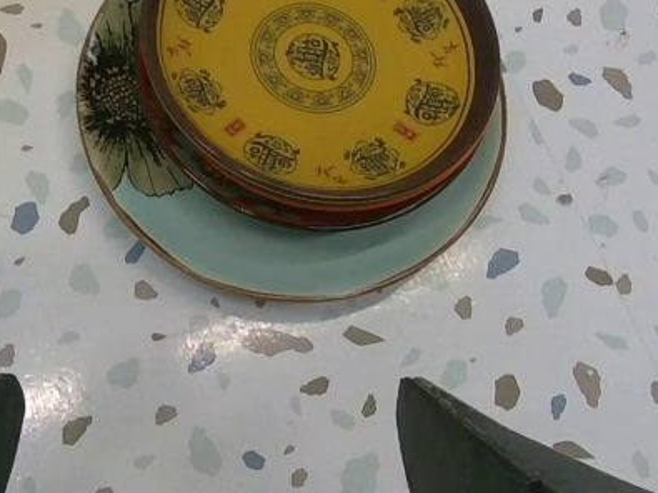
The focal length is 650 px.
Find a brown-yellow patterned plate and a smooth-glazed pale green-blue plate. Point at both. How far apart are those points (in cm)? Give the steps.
Brown-yellow patterned plate: at (320, 47), depth ~ 28.0 cm
Smooth-glazed pale green-blue plate: at (230, 250), depth ~ 28.1 cm
Offset in the image plane ~ 9.6 cm
Depth offset = 28.1 - 28.0 = 0.1 cm
Straight-line distance = sqrt(offset in the image plane**2 + depth offset**2) = sqrt(9.6**2 + 0.1**2) = 9.6 cm
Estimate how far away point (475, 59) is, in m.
0.28
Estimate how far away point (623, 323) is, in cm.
30.3
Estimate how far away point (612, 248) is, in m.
0.31
